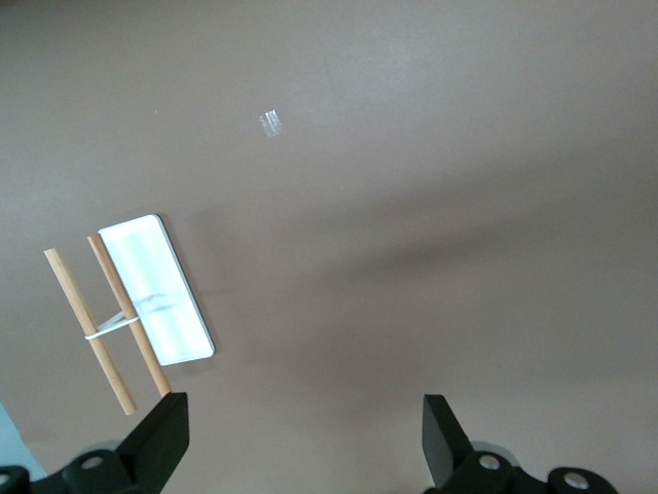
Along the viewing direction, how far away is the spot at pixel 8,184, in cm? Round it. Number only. 60
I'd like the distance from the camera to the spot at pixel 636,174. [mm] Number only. 470
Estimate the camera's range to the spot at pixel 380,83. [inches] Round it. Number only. 19
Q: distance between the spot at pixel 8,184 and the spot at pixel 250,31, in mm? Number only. 445
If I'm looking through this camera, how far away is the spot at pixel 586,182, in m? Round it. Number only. 0.48
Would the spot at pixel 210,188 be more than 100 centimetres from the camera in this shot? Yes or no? no
